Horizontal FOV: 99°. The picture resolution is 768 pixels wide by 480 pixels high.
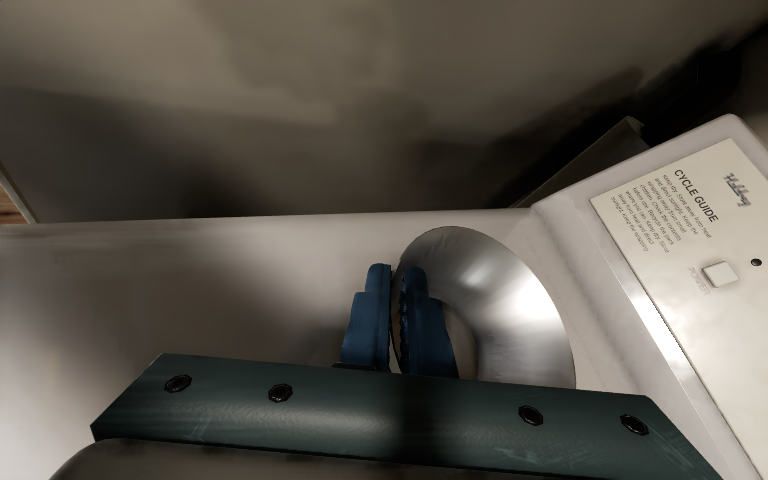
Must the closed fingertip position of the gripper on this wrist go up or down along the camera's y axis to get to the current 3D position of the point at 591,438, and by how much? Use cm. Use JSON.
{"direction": "down", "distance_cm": 1.6}

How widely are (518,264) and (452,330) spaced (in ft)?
0.198

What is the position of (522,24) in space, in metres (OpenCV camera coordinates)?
(0.135, -0.211, 0.321)

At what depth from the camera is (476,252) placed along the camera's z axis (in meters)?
0.206

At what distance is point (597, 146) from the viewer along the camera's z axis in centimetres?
54.3

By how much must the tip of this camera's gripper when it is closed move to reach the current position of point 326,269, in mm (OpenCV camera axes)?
(-44, -1, 57)

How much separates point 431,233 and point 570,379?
0.110 m

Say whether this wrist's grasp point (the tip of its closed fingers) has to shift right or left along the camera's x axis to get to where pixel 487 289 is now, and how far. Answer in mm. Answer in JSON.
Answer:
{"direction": "right", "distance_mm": 62}

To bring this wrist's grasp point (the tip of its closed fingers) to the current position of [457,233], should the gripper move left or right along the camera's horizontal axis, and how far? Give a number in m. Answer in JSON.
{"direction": "right", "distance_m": 0.038}

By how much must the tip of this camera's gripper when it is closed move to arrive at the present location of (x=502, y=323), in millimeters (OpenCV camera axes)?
(71, 33, 51)

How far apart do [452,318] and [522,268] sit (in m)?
0.056

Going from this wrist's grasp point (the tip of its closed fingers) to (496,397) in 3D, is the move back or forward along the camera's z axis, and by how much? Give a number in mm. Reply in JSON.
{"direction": "back", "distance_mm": 93}

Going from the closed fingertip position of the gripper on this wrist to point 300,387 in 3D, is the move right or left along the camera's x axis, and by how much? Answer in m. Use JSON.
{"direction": "left", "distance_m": 0.023}

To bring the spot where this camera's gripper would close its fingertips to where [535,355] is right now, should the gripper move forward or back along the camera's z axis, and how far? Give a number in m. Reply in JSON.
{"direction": "forward", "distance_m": 0.035}

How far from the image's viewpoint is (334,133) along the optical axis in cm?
37.6

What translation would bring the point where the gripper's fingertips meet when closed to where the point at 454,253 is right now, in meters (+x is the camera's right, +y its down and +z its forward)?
(0.038, -0.013, 0.041)

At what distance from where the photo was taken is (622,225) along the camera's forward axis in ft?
1.125

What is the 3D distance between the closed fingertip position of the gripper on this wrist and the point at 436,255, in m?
0.045

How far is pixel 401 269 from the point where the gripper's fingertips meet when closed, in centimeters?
0.9

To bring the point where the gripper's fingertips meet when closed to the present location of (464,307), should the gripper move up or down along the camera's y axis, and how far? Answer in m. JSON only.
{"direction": "down", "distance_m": 0.025}
